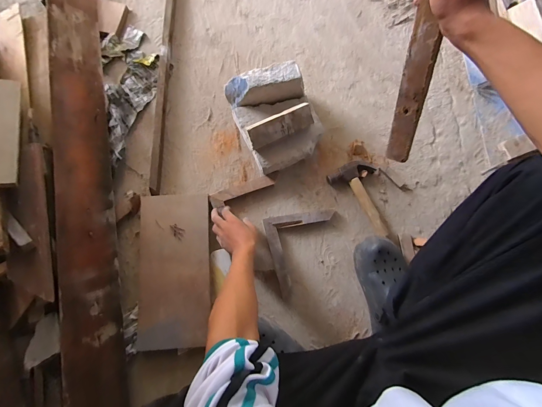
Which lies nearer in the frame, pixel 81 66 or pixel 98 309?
pixel 98 309

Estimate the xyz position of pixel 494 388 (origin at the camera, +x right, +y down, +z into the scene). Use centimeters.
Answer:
(24.3, 20.0, 29.4)

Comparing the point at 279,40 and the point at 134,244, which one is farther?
the point at 279,40

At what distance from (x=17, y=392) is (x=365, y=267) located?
0.82 metres

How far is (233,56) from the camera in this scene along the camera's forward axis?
833 millimetres

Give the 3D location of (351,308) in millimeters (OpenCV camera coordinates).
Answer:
(203, 262, 678)

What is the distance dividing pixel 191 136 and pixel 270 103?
9.55 inches

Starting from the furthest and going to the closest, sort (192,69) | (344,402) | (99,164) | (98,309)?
(192,69)
(99,164)
(98,309)
(344,402)

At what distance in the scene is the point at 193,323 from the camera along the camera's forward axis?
2.103 ft

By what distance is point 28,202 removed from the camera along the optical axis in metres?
0.60

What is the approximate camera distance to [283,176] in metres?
0.76

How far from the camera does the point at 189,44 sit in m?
0.84

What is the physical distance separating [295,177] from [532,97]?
0.52 metres

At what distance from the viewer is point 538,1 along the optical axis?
774 mm

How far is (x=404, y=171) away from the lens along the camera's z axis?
0.75m

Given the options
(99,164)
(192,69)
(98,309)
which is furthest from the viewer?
(192,69)

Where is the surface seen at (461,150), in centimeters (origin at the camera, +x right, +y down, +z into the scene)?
(54.3, -15.0, 77.1)

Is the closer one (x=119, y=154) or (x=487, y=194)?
(x=487, y=194)

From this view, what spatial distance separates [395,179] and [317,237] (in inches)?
10.63

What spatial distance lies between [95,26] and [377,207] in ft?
3.23

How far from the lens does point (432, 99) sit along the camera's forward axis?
787 mm

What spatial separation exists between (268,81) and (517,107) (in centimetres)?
50.0

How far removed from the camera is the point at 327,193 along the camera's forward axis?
740mm
